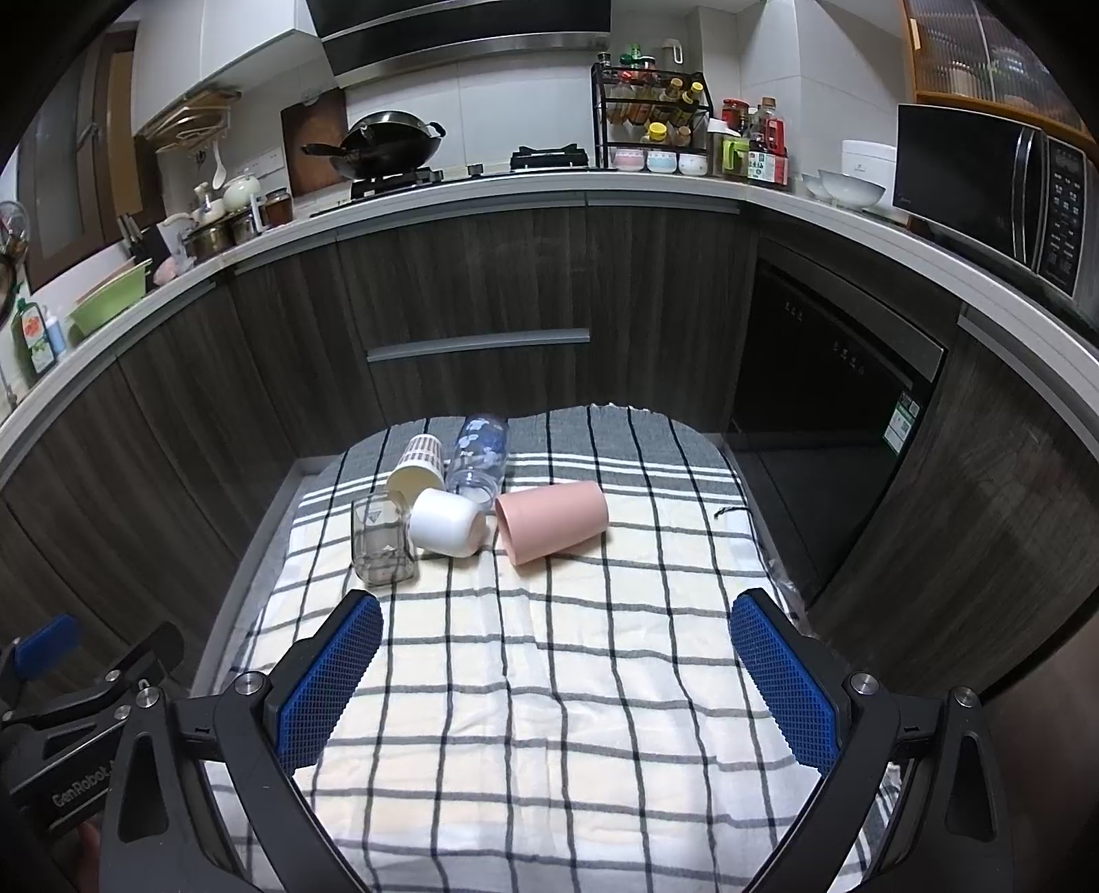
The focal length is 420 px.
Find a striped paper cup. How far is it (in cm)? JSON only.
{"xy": [416, 471], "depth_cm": 47.2}
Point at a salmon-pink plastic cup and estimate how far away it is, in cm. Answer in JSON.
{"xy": [553, 521], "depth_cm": 41.7}
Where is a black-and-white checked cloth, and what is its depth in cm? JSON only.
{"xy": [550, 687], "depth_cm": 33.8}
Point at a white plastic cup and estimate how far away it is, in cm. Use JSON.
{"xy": [445, 523], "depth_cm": 42.2}
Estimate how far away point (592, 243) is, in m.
0.866
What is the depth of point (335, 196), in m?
1.162
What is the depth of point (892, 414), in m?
0.470
